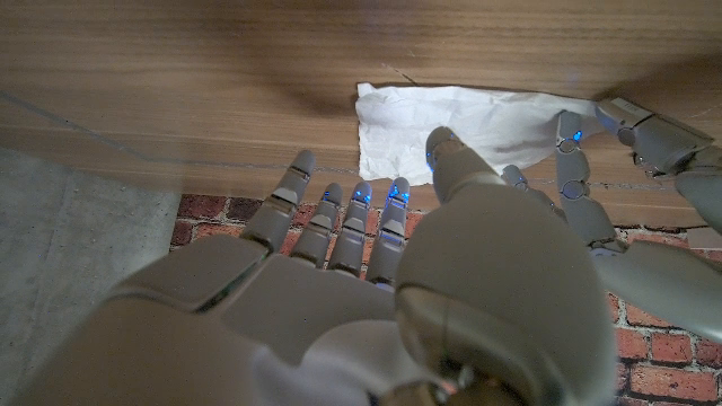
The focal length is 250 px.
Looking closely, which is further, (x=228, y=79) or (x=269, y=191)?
(x=269, y=191)

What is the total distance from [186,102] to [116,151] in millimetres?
242

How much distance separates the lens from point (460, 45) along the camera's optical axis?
142 millimetres

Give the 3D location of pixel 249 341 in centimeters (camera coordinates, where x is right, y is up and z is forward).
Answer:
(-2.5, -2.6, 5.4)

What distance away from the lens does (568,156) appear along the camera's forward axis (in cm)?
19.5

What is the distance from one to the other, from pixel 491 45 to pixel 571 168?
12.0cm

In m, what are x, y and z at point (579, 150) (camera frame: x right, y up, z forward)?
(0.165, 0.044, 0.193)

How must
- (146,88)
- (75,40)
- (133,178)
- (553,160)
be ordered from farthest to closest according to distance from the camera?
(133,178) > (553,160) > (146,88) > (75,40)

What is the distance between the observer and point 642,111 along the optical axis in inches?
6.37

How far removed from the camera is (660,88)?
0.534 ft

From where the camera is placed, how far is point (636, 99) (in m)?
0.17

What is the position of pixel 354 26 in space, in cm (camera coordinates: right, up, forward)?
(-0.6, 9.3, 13.5)

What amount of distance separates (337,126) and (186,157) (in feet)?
0.85

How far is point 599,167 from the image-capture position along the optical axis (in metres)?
0.29

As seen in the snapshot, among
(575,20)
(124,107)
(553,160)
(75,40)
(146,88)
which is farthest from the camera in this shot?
(553,160)

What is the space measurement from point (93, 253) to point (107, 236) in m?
0.04

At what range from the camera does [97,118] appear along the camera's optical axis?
26.4cm

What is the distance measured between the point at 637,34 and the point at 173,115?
34.8 centimetres

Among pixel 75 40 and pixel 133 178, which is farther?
pixel 133 178

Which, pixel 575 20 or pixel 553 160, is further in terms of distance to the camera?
pixel 553 160

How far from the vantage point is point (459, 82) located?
6.76 inches

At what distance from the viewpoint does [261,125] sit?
25.3 cm

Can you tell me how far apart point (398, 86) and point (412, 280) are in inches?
6.30
